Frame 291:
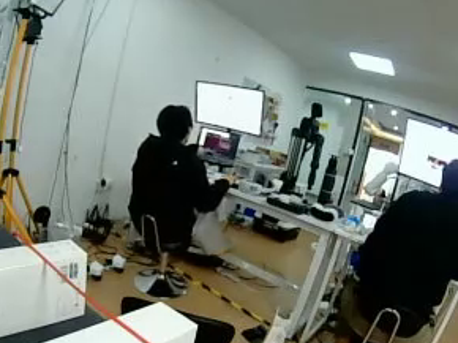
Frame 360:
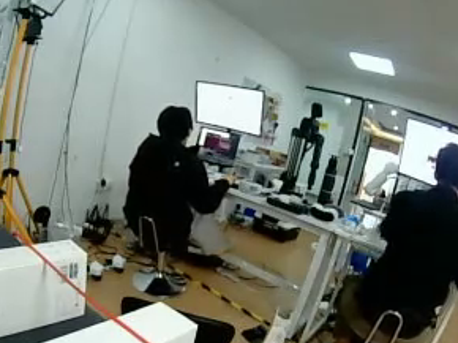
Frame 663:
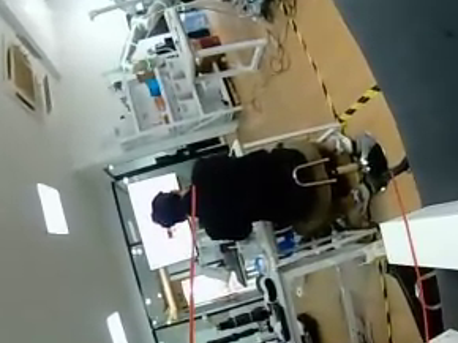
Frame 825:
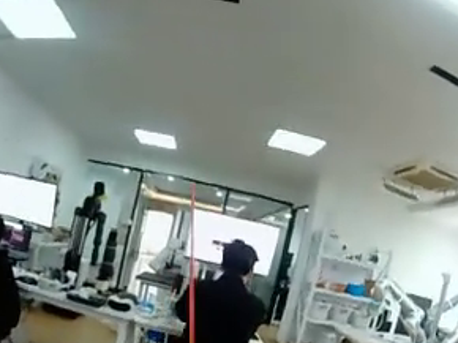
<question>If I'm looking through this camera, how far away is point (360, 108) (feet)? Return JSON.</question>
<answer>{"value_ft": 8.8}</answer>
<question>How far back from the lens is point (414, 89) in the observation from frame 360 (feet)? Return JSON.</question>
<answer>{"value_ft": 15.1}</answer>
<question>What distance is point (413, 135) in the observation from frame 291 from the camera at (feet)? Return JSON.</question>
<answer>{"value_ft": 5.9}</answer>
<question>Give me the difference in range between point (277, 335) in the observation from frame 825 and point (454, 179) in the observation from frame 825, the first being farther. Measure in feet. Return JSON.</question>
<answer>{"value_ft": 4.4}</answer>
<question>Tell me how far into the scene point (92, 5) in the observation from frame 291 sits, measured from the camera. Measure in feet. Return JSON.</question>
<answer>{"value_ft": 7.9}</answer>
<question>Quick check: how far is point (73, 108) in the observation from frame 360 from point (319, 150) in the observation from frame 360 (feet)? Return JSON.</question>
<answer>{"value_ft": 9.4}</answer>
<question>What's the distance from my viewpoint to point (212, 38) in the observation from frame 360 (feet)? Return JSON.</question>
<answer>{"value_ft": 12.3}</answer>
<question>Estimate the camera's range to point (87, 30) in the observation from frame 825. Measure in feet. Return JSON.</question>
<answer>{"value_ft": 7.4}</answer>
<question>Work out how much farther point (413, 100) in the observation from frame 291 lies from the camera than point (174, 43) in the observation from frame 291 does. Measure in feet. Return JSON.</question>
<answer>{"value_ft": 6.0}</answer>
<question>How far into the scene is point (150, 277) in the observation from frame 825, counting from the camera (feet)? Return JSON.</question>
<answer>{"value_ft": 10.7}</answer>
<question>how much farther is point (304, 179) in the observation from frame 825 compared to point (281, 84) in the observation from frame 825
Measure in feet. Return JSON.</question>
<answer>{"value_ft": 8.2}</answer>
